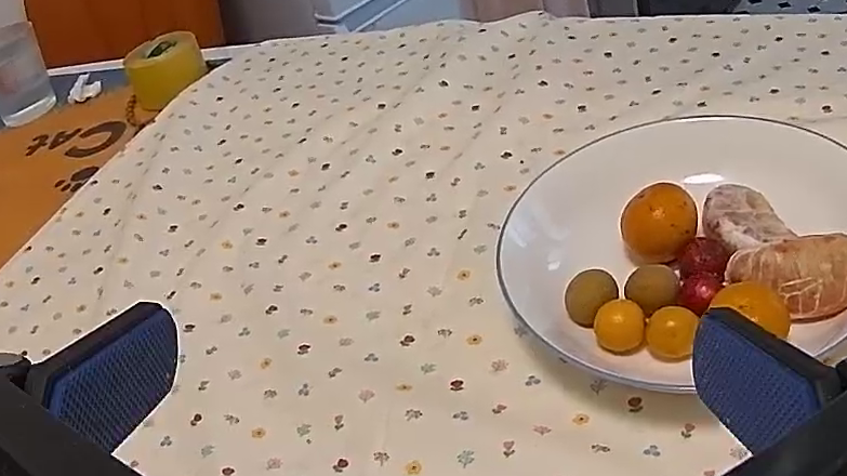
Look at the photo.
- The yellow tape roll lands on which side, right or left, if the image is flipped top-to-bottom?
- left
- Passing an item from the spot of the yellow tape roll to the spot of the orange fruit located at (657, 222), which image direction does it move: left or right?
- right
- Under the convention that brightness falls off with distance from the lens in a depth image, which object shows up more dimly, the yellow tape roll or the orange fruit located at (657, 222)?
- the yellow tape roll
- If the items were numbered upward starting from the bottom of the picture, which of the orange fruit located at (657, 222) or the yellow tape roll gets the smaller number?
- the orange fruit
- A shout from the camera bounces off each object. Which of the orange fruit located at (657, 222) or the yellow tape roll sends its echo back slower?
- the yellow tape roll
